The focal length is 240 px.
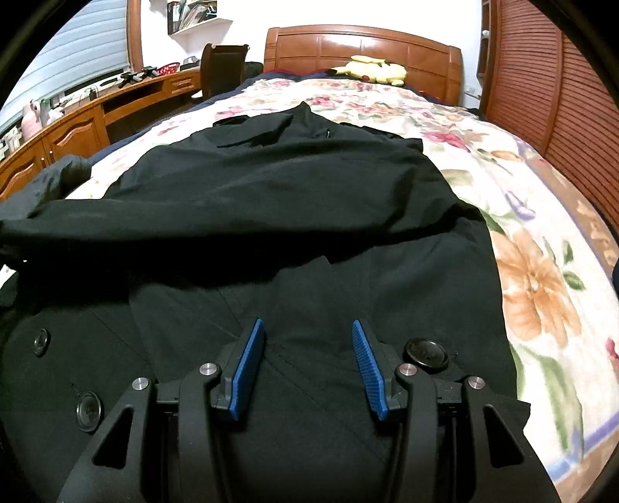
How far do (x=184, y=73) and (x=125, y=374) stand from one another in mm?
1833

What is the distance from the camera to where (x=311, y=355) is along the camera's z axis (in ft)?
0.36

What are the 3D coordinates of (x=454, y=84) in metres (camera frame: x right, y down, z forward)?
(0.960, -1.209, 1.098)

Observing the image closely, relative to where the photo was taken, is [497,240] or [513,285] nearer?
[513,285]

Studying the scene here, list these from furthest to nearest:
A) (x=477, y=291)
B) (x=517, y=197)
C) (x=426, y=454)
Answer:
(x=517, y=197)
(x=477, y=291)
(x=426, y=454)

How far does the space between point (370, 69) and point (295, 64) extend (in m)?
0.54

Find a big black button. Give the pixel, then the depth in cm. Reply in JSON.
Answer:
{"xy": [425, 350], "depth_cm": 9.6}

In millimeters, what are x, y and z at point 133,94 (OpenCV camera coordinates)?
(-1010, -964, 856)

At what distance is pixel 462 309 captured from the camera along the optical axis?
124mm

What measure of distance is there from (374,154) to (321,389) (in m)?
0.21

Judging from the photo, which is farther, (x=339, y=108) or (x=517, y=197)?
(x=339, y=108)

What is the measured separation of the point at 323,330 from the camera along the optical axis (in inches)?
4.70

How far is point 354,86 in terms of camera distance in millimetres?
1049

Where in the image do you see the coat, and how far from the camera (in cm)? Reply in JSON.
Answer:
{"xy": [270, 185], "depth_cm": 17.2}

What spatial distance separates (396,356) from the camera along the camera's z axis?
85mm

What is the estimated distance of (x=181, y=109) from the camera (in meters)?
1.14

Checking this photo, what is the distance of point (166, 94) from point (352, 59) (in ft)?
3.86

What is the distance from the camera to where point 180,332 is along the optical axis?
0.12 meters

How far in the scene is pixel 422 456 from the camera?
0.134ft

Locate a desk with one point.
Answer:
(77, 120)
